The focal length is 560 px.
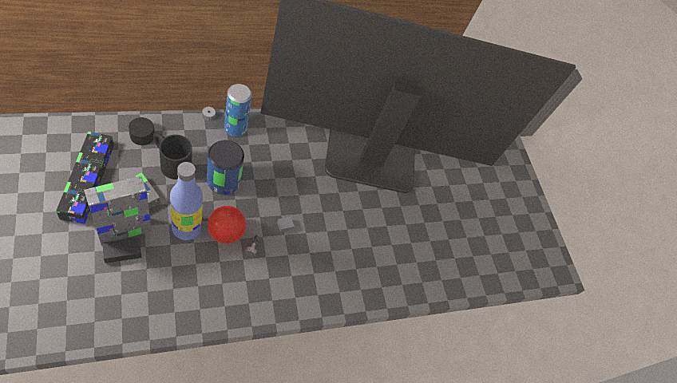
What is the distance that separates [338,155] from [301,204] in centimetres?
16.4

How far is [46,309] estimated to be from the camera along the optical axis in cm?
103.5

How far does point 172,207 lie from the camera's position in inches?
41.83

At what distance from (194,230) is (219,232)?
0.06 m

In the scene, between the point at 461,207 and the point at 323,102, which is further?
the point at 461,207

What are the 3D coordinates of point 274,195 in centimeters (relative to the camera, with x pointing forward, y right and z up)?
(126.3, -14.5, -1.0)

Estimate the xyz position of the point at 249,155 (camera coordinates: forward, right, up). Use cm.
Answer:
(130.2, -20.7, 8.4)

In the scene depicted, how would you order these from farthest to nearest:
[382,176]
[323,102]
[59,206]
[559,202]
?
[559,202] > [382,176] > [323,102] > [59,206]

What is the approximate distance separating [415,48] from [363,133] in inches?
11.33

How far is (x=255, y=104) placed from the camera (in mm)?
1907

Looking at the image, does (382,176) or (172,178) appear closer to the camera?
(172,178)

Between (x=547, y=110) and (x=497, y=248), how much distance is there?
1301 mm

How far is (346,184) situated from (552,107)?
144.8 centimetres

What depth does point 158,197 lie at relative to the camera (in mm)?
1167

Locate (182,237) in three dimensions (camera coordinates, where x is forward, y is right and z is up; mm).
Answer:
(1153, -321, -94)

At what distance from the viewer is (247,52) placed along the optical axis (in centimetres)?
167.9

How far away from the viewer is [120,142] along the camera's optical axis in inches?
48.92

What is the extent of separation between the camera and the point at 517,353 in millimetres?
2033

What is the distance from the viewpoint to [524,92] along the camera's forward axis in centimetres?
112.9

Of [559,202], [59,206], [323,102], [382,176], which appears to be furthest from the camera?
[559,202]

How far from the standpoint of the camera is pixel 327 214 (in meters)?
1.27

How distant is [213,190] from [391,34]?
0.51 m
